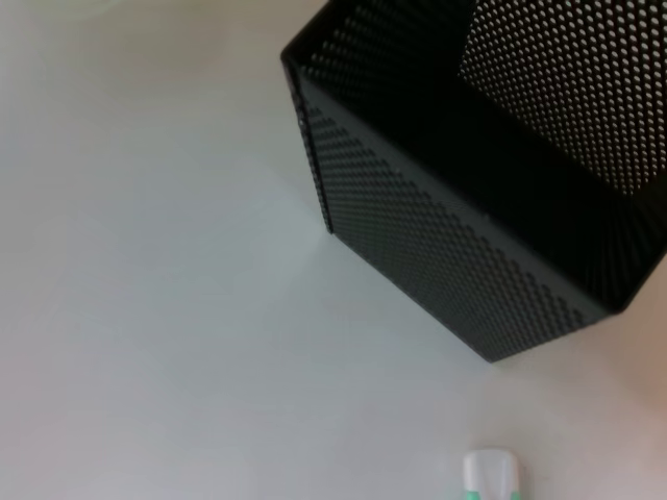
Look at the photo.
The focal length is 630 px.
Range to the spot at (x=272, y=170)? Round it.
Answer: Looking through the camera, the spot at (x=272, y=170) is about 22 cm away.
Give an estimate of the distance between the spot at (x=508, y=38) and the spot at (x=436, y=441). Round it.
Answer: Going straight from the spot at (x=508, y=38) to the spot at (x=436, y=441) covers 12 cm.
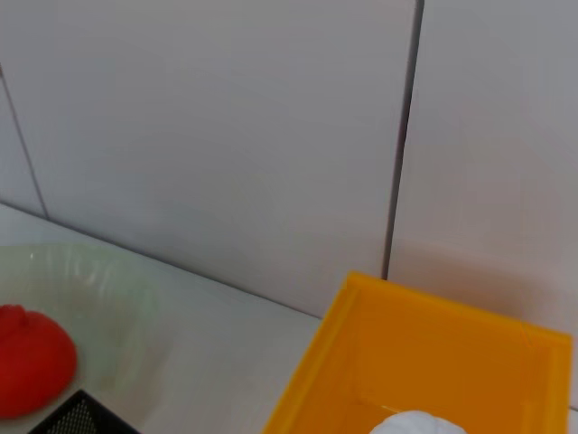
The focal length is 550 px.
Range to the spot at (x=236, y=334)? Round it.
Answer: Looking through the camera, the spot at (x=236, y=334) is about 48 cm away.
Give an estimate of the distance between the spot at (x=148, y=30) and the spot at (x=57, y=221). Round it.
Answer: Going straight from the spot at (x=148, y=30) to the spot at (x=57, y=221) covers 30 cm.
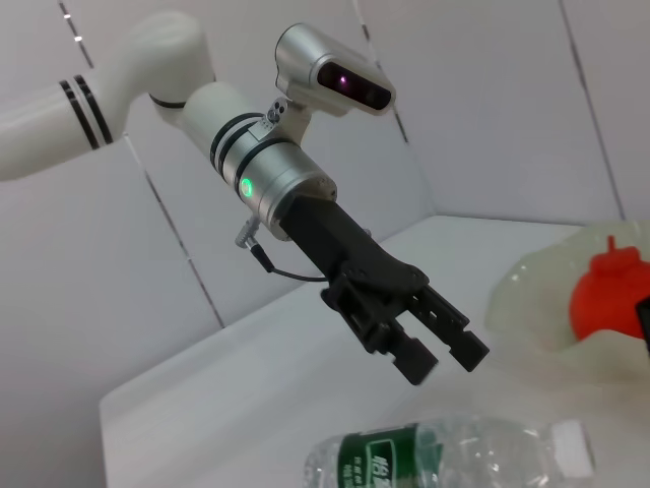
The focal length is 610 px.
Range to the spot at (x=482, y=300)? Round it.
Answer: Looking through the camera, the spot at (x=482, y=300) is about 67 cm away.
Give an estimate of the distance between the spot at (x=193, y=231) and the spot at (x=397, y=431). Round it.
Answer: Going straight from the spot at (x=193, y=231) to the spot at (x=397, y=431) covers 61 cm.
